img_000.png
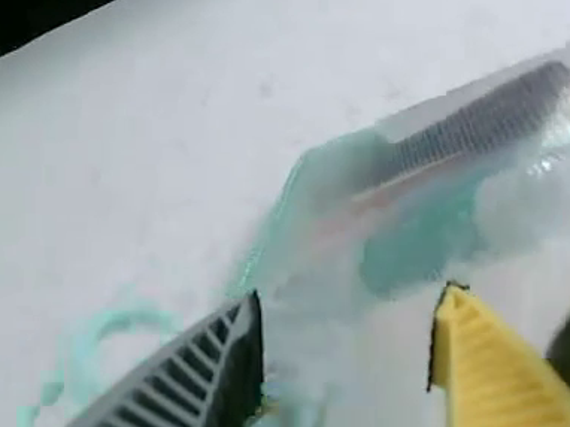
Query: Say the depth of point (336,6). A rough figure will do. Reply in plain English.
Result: It's roughly 39 centimeters from the lens.
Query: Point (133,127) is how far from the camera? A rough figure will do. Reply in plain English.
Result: 36 centimeters.
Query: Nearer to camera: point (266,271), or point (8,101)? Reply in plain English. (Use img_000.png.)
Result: Should be point (266,271).
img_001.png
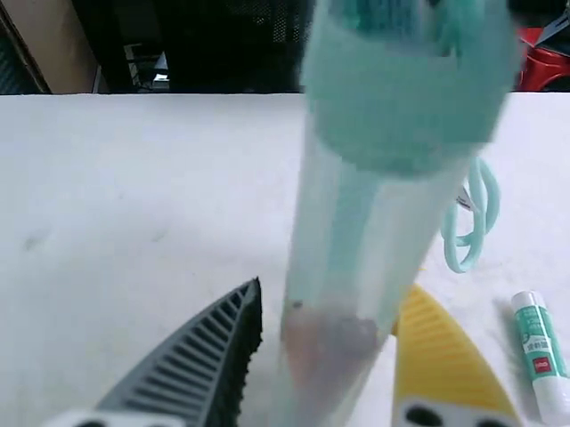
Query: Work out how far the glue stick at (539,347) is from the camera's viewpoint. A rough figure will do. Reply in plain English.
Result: Estimated at 24 centimeters.
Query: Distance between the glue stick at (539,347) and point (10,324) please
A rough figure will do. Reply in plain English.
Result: Around 32 centimeters.
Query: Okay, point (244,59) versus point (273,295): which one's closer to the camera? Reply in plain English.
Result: Looks like point (273,295).
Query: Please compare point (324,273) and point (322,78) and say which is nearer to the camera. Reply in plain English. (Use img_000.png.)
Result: Point (324,273) is closer.
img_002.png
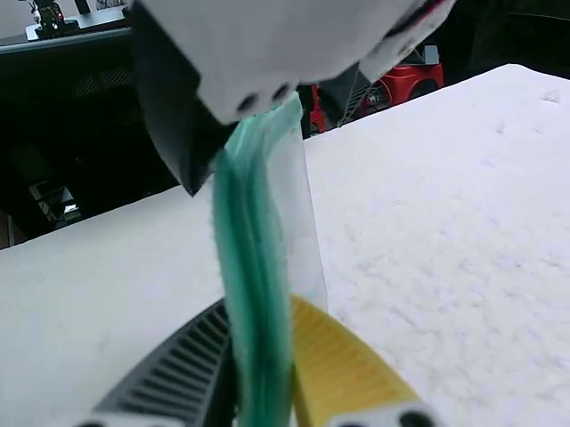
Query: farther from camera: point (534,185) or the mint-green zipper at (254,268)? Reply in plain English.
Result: Probably point (534,185).
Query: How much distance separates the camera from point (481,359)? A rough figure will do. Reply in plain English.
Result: Close to 28 centimeters.
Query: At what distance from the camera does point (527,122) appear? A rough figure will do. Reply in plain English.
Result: It's about 53 centimeters away.
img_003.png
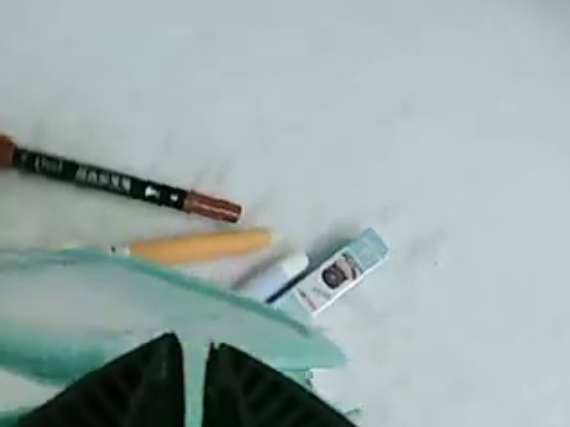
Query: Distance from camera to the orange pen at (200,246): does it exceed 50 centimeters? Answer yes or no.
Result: No.
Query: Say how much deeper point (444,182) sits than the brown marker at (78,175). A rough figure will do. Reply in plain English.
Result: The gap is 6 centimeters.
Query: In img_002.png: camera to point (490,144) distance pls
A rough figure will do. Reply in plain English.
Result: Its depth is about 50 centimeters.
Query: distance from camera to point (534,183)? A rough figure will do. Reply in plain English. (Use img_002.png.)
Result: The camera is 43 centimeters from point (534,183).
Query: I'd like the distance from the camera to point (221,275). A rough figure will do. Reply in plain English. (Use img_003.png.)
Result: 35 centimeters from the camera.
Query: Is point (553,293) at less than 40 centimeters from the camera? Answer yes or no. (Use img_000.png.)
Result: Yes.
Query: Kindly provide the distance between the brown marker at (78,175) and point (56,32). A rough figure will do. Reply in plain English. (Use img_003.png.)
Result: 8 centimeters
